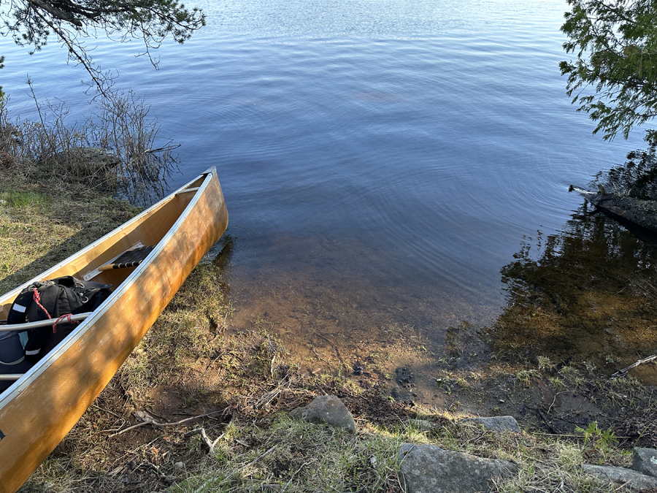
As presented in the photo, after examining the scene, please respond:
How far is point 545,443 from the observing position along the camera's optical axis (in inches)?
128

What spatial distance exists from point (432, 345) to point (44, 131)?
8327mm

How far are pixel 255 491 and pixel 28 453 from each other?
1727 mm

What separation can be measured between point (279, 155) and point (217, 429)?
313 inches

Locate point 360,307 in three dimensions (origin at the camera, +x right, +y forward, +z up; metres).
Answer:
(0.43, 5.53, -0.82)

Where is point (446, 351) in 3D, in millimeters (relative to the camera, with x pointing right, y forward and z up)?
(1371, 4793, -1222)

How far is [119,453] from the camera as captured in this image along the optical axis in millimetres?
3354

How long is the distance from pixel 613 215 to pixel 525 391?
206 inches

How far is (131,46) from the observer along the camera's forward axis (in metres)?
21.7

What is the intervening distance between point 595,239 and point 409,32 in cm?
1809

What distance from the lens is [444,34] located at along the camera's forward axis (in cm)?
2097

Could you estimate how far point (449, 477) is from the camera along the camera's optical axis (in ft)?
8.50

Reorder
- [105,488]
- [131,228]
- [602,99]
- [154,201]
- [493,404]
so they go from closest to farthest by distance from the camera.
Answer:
[105,488] → [493,404] → [131,228] → [154,201] → [602,99]

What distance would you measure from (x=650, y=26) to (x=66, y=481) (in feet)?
29.0

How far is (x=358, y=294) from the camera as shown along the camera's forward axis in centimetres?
579

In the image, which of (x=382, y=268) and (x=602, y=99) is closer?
(x=382, y=268)

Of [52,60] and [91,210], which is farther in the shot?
[52,60]

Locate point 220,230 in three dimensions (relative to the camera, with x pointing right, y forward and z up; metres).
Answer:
(-1.78, 6.80, 0.27)

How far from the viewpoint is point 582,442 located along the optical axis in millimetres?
3459

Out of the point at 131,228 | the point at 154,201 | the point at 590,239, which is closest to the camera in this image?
the point at 131,228

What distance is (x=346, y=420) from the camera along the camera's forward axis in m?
3.36

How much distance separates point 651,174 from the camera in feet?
29.1

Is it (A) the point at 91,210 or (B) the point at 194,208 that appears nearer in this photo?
(B) the point at 194,208
